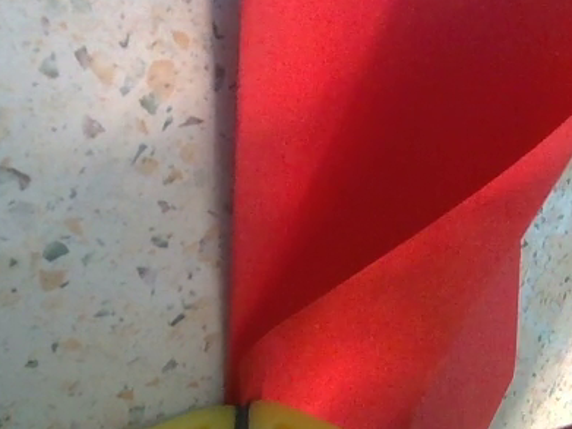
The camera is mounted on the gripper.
Find the depth of point [525, 46].
1. 5.4 inches
2. 3.7 inches
3. 8.0 inches
2
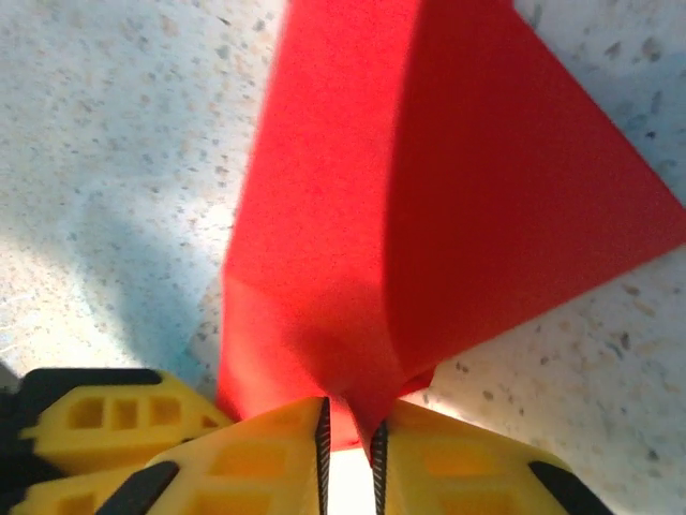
Find the depth of point [512, 27].
1. 10.3 inches
2. 5.3 inches
3. 2.7 inches
3
